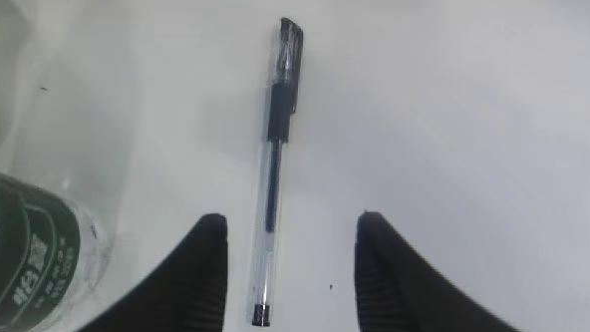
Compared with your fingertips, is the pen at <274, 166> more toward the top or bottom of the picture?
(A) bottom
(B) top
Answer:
(B) top
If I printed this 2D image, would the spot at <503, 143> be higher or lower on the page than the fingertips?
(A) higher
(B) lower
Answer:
(A) higher
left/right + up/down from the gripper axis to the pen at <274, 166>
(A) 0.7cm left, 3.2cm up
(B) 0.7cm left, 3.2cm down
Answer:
(B) 0.7cm left, 3.2cm down
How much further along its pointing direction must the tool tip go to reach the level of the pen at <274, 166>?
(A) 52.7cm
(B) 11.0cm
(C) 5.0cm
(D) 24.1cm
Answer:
(B) 11.0cm
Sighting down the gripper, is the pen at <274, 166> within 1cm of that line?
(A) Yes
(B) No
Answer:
(B) No
